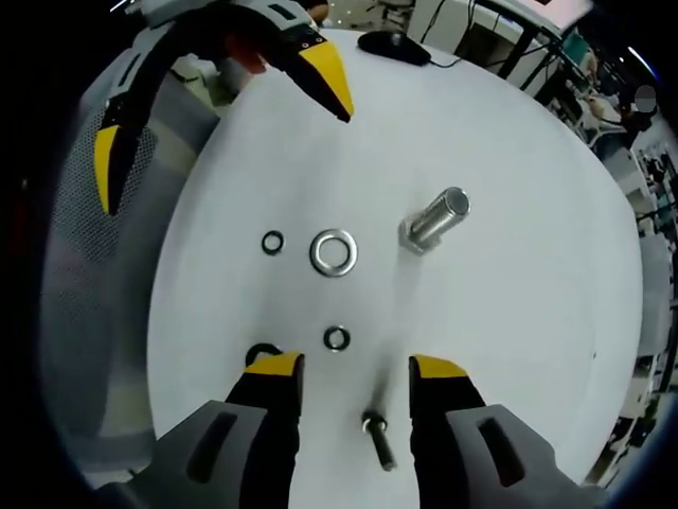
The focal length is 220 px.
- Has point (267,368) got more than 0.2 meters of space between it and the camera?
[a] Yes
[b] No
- b
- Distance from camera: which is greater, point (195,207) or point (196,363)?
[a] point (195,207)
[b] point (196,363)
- a
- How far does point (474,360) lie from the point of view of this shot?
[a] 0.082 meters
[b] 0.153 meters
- b
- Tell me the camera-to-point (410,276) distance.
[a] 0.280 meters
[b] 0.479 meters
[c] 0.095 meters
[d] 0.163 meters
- d
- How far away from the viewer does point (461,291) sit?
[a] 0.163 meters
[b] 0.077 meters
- a
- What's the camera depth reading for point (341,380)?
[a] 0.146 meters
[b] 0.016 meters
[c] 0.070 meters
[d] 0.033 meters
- a
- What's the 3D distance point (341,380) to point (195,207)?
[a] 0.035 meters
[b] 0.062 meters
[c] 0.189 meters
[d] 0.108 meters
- c
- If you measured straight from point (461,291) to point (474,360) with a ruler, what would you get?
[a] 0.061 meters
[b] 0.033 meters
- a
